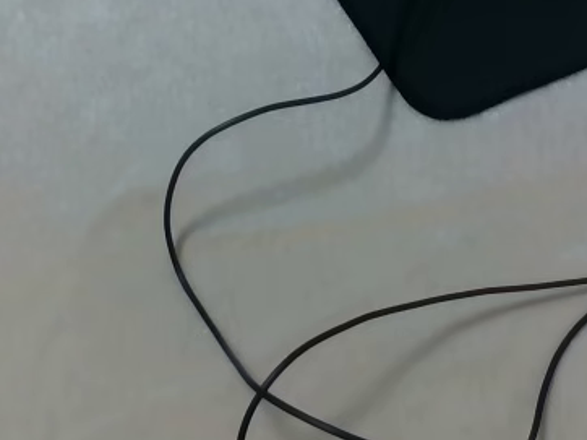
### How far is the point at x=532, y=93 away from the point at x=375, y=103?
(A) 0.6 inches (B) 5.9 inches (C) 1.2 inches (D) 2.7 inches
D

### what is distance between the point at x=302, y=158 and the point at x=114, y=375
(A) 4.7 inches (B) 11.5 inches (C) 18.0 inches (D) 7.3 inches
A

### distance from the point at x=227, y=359 to the point at x=568, y=366?
(A) 4.9 inches (B) 19.1 inches (C) 37.8 inches (D) 9.7 inches
A

### distance from camera to the point at x=227, y=359?
(A) 14.2 inches (B) 21.8 inches (C) 33.5 inches
A

